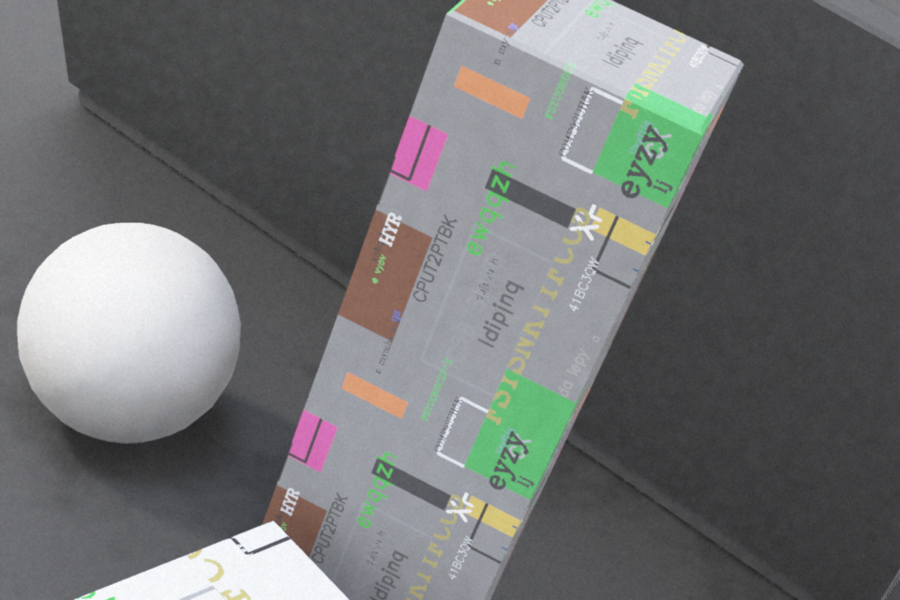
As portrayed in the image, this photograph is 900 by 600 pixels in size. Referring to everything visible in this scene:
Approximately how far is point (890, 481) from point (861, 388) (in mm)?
30

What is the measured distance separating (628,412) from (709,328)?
56mm

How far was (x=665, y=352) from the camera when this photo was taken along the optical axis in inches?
17.92

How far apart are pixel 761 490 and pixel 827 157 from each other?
0.413 feet

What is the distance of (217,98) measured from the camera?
52.1 centimetres

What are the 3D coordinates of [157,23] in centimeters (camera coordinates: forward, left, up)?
(51.6, 8.8, 8.3)

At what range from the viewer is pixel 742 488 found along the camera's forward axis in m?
0.472

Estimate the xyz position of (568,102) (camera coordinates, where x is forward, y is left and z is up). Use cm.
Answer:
(28.5, -2.0, 3.3)

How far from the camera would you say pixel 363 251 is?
12.27 inches

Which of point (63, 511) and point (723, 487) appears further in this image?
point (723, 487)

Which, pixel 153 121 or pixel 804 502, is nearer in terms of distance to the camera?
pixel 804 502

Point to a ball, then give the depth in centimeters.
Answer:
(128, 333), 41.4 centimeters

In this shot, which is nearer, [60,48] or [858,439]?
[858,439]

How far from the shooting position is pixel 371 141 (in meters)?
0.482

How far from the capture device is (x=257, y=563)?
0.325m

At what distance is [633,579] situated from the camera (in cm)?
47.3

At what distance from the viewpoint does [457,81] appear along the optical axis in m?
0.290
